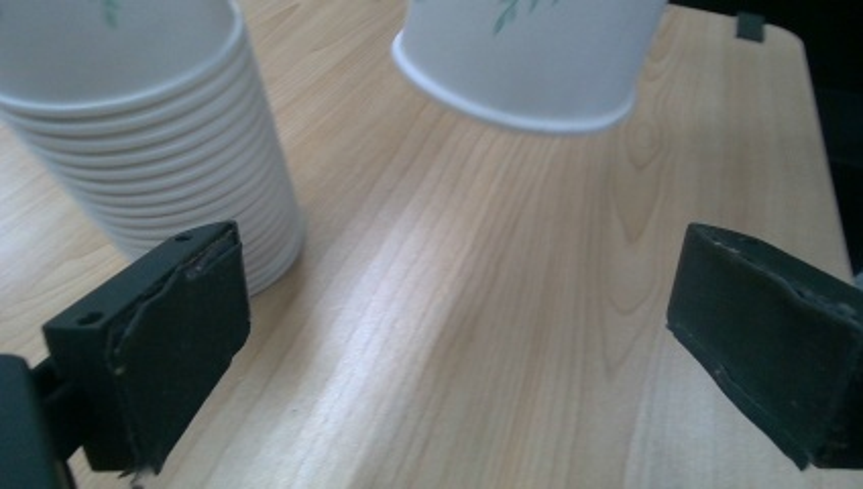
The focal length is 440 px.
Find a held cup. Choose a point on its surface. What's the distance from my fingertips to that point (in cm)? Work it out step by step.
Where the fingertips would meet: at (471, 252), depth ≈ 11.2 cm
Held cup: at (540, 62), depth ≈ 9.7 cm
Ahead = object depth - fingertip depth = 9.7 - 11.2 = -1.5 cm
Right of the fingertips ≈ 1.4 cm
Down from the fingertips ≈ -4.2 cm
Total distance = sqrt(ahead^2 + right^2 + down^2) = sqrt((-1.5)^2 + 1.4^2 + (-4.2)^2) = 4.7 cm
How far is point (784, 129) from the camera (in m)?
0.284
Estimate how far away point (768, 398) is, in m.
0.072
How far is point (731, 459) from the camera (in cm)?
15.8
